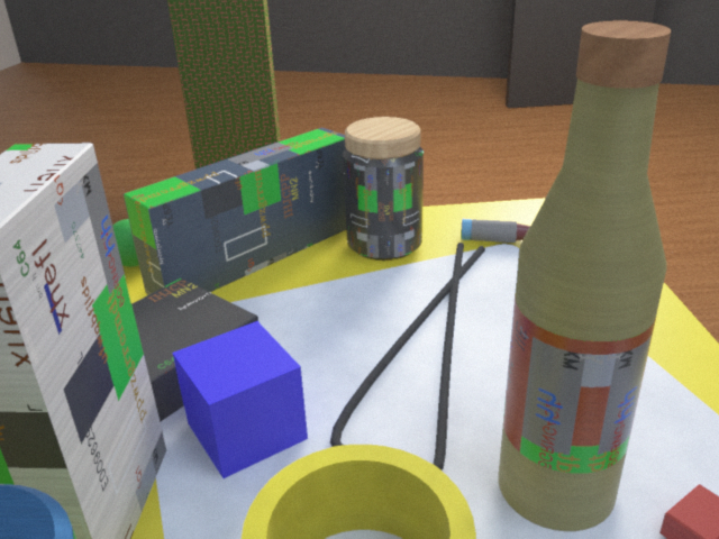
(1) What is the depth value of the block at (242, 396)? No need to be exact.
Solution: About 36 cm from the camera.
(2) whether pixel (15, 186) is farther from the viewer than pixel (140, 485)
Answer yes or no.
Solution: no
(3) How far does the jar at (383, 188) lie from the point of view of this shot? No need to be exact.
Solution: Depth: 54 cm.
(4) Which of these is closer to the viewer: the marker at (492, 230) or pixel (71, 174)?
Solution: Pretty sure it's pixel (71, 174).
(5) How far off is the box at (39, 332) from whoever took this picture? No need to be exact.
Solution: The depth is 26 cm.
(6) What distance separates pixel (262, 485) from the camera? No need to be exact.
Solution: The camera is 37 cm from pixel (262, 485).
